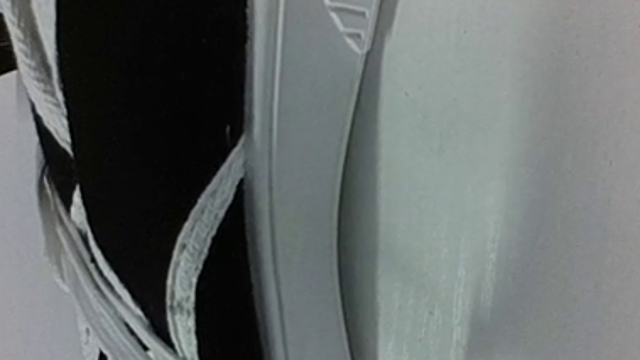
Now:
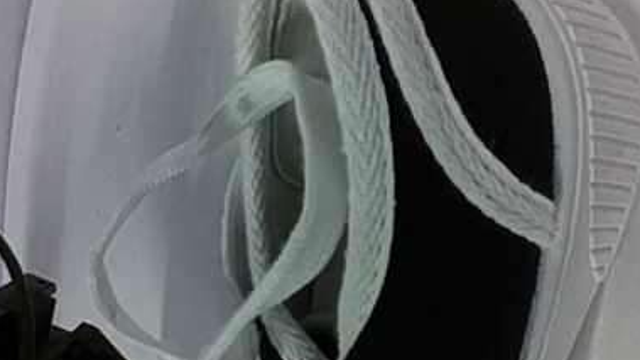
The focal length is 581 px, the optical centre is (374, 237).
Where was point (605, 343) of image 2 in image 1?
[388, 130]
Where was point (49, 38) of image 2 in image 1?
out of view
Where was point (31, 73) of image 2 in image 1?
out of view
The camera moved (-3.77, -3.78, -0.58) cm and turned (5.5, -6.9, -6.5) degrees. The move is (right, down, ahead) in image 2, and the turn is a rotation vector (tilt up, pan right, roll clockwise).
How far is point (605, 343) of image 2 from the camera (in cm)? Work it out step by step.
In image 1: (388, 130)
Lens distortion: too large to triangulate
Depth ≈ 13.9 cm
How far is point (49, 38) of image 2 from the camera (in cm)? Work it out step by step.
In image 1: out of view, so can't triangulate
Depth ≈ 46.8 cm
